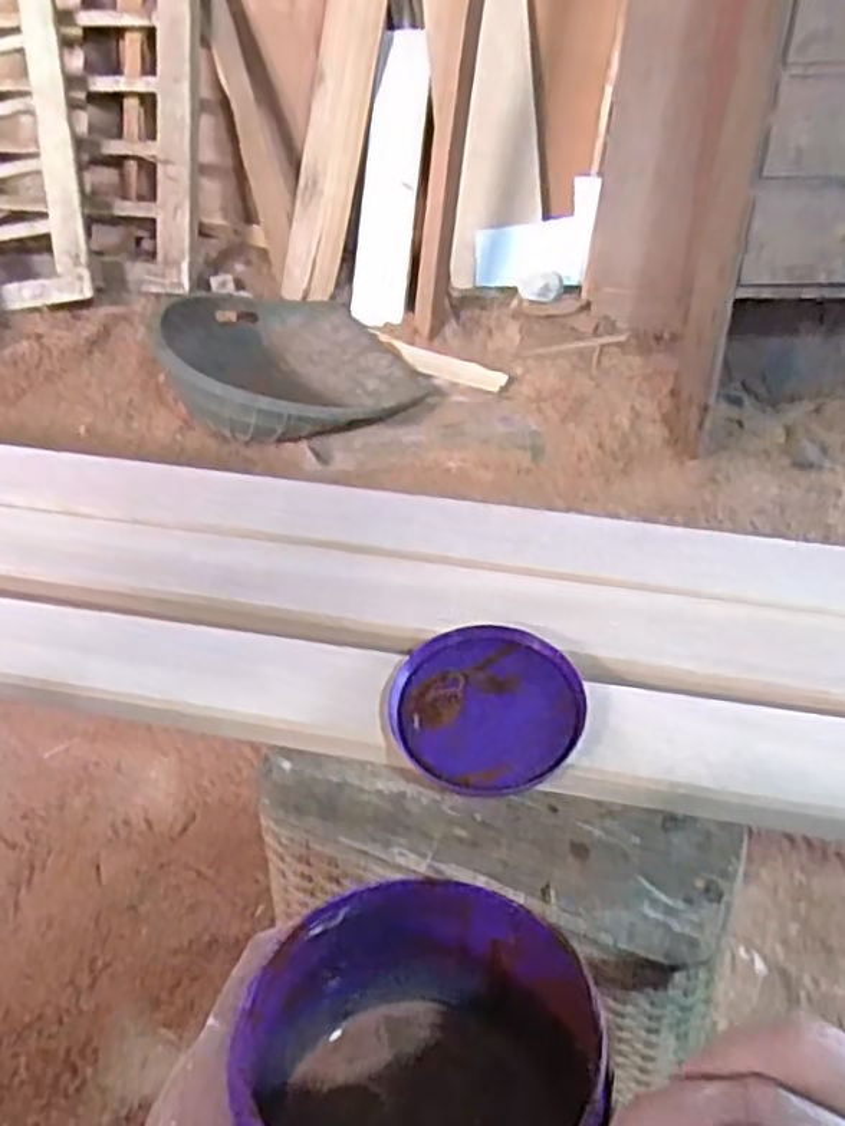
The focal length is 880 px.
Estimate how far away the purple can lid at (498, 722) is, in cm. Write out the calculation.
Edges: (384, 711), (587, 711)
Actual size ≈ 11.7 cm
Apparent size = 587 − 384 = 203 px
Distance = focal length × actual size / apparent size = 880 × 11.7 / 203 = 50.7 cm
